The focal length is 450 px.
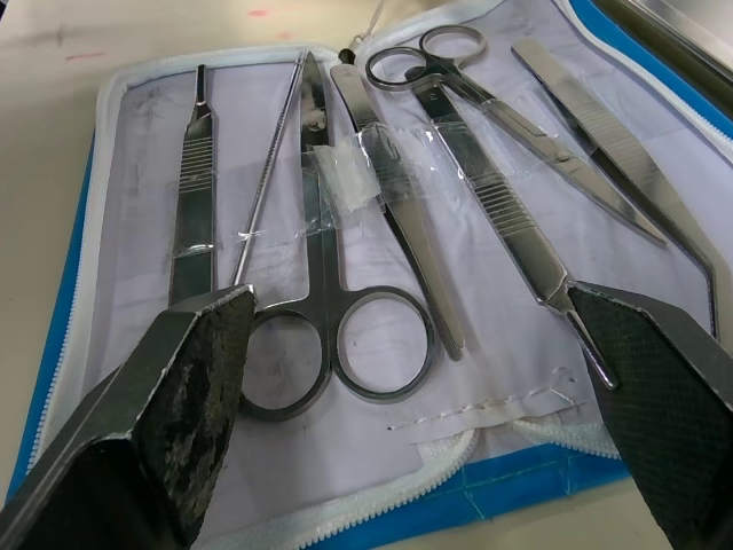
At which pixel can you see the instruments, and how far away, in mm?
[332,299], 103 mm

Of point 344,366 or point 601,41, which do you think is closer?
point 344,366

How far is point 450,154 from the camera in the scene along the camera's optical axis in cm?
12.9

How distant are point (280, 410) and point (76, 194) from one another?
9.8 centimetres

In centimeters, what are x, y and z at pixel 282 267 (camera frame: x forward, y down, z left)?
(11.0, -0.1, 2.1)

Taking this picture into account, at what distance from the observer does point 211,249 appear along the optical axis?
11.3 centimetres

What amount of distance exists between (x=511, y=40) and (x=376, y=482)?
0.528 ft

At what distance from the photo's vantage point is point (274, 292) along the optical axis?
106 mm

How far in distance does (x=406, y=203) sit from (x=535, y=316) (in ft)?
0.142

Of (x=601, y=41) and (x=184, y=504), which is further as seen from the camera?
(x=601, y=41)

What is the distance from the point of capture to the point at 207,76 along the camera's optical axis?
15.9 centimetres

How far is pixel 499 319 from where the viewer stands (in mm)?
99

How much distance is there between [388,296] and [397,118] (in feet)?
0.216

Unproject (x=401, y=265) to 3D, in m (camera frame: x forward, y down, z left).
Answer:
(0.109, -0.001, -0.008)

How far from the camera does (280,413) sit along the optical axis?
90 millimetres

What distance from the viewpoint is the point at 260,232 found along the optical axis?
116mm

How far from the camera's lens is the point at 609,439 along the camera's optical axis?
83 millimetres

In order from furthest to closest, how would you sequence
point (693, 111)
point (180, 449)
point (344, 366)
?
point (693, 111) > point (344, 366) > point (180, 449)
